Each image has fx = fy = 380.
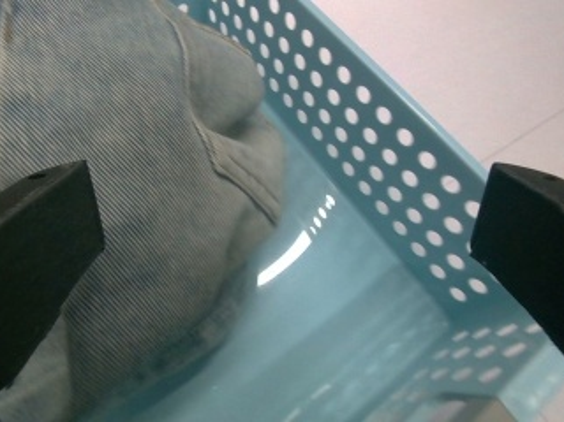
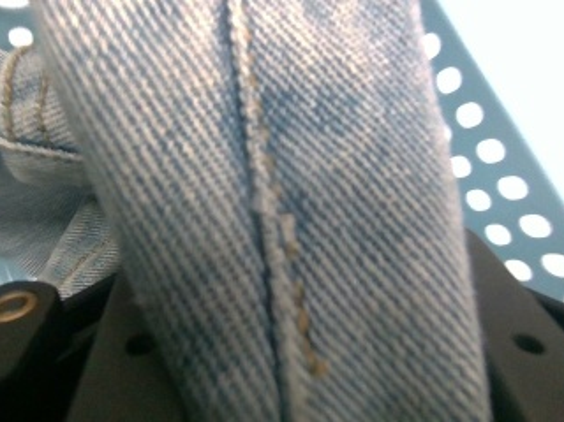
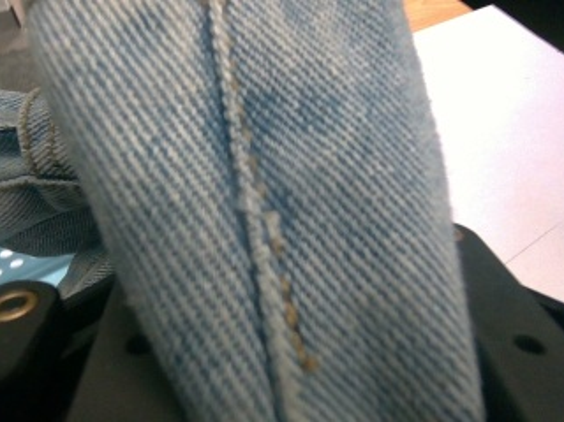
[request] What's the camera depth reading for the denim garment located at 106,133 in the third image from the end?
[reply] 10.6 centimetres.
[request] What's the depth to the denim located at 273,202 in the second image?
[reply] 5.6 centimetres.
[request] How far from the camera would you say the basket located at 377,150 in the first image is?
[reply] 20.2 centimetres.
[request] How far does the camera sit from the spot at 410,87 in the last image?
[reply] 6.4 centimetres.
